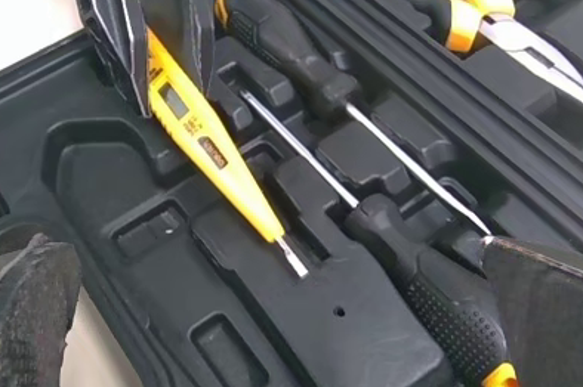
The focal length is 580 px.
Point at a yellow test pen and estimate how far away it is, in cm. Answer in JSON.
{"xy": [181, 105], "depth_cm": 21.9}
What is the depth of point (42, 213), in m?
0.211
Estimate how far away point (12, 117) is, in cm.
23.6
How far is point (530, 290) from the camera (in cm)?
8.3
